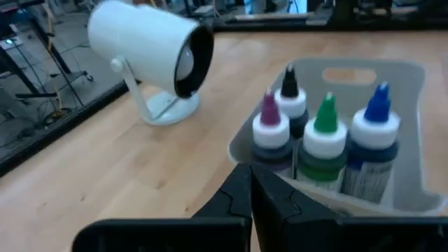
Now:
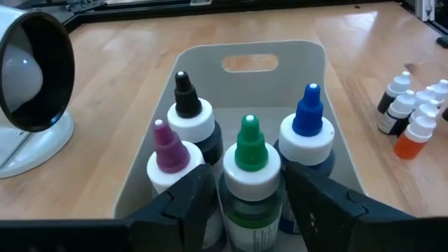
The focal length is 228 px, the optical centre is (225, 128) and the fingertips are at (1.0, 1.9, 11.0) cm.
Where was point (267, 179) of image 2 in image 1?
[333, 140]
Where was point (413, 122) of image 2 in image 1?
out of view
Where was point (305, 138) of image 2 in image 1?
[370, 125]
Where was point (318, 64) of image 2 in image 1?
[417, 82]
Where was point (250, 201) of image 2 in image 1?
[318, 158]
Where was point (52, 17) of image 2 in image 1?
[209, 26]
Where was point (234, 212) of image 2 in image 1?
[305, 164]
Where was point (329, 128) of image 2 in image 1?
[393, 122]
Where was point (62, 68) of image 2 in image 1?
[204, 61]
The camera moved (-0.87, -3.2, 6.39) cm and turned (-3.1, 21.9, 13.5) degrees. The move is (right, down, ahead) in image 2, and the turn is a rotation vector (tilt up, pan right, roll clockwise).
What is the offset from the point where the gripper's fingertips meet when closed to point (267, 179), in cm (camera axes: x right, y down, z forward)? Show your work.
Same point in image 1: (333, 140)
Lens distortion: small
With the camera's turn undone = (333, 140) rotated by (3.1, -21.9, -13.5) degrees = (238, 114)
Parallax in y = 114 - 179 = -65 px
Pixels from centre = 114 - 128 = -14 px
Depth = (focal length × move down - pixels from centre × move ahead) / parallax = (228 × (-3.2) - (-14) × 6.39) / (-65) = (-729.6 - (-89.46)) / (-65) = -640.14 / (-65) = 9.8 cm
Right of the camera = (x - centre x) × depth / focal length = (267 - 225) × 9.8 / 228 = 1.8 cm
Down from the camera = (y - centre y) × depth / focal length = (179 - 128) × 9.8 / 228 = 2.2 cm
Offset = (right, down, depth) - fingertips = (1.8, 2.2, 9.8) - (1.0, 1.9, 11.0) = (0.8, 0.3, -1.2) cm
Would closing now pinch that exact spot? yes
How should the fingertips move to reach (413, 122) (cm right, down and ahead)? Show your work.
Same point in image 1: out of view, so can't triangulate
Depth by eye ≈ 19.2 cm
Right of the camera ≈ 16.0 cm
Down from the camera ≈ -0.5 cm
Offset = (right, down, depth) - fingertips = (16.0, -0.5, 19.2) - (1.0, 1.9, 11.0) = (15.0, -2.4, 8.2) cm
Would closing now pinch that exact spot? no
